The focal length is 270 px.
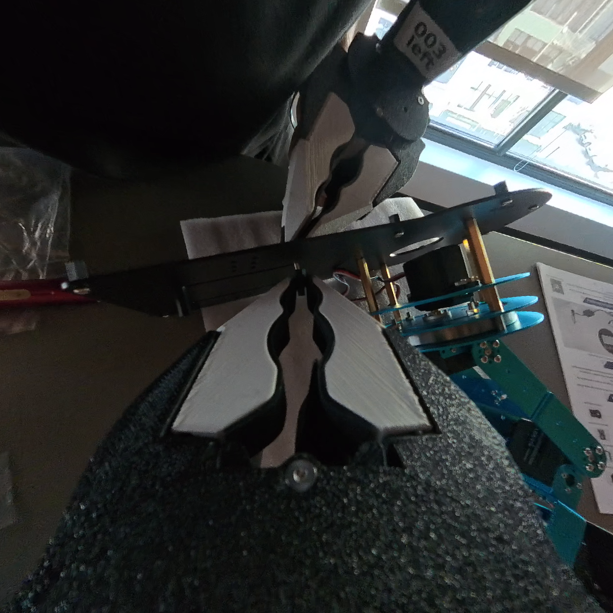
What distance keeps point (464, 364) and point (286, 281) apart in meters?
0.139

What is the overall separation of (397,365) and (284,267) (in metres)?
0.091

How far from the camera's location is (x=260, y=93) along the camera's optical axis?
228 millimetres

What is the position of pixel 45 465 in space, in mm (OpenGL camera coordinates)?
(-165, -101, -167)

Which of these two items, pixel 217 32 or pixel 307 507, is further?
pixel 217 32

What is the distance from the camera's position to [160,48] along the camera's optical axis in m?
0.160

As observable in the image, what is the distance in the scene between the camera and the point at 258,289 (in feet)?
0.615

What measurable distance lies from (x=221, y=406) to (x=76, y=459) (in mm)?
180

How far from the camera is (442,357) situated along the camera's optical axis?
0.600ft

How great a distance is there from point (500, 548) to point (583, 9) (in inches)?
78.30

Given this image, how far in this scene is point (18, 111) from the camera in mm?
168

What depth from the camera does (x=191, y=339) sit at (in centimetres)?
21.6

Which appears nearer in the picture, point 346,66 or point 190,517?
point 190,517

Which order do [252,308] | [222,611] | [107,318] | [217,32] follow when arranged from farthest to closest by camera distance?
[107,318] → [217,32] → [252,308] → [222,611]

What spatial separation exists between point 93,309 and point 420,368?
235mm

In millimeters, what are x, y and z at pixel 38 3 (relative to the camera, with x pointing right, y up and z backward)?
(-130, 147, -127)

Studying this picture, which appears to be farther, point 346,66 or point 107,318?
point 107,318

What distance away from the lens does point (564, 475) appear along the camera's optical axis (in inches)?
7.42

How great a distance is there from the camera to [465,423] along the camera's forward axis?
0.214 ft

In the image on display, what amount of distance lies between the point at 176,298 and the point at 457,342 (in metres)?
0.158

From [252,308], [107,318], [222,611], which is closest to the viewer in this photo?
[222,611]

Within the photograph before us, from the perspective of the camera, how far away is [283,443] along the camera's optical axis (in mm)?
206

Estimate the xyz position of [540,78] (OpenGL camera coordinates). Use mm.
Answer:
(1107, 1081, -1267)
